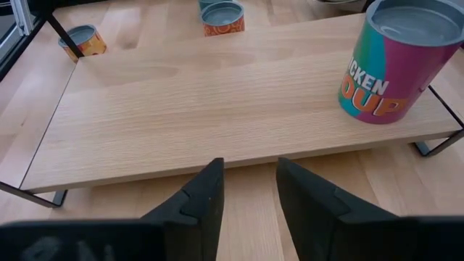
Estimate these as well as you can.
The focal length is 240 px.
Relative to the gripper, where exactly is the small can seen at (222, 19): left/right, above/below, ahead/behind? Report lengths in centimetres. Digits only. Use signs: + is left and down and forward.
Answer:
[+2.4, -8.8, +27.6]
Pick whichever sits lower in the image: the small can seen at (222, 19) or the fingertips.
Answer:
the fingertips
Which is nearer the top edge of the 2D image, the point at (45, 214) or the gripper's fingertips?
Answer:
the gripper's fingertips
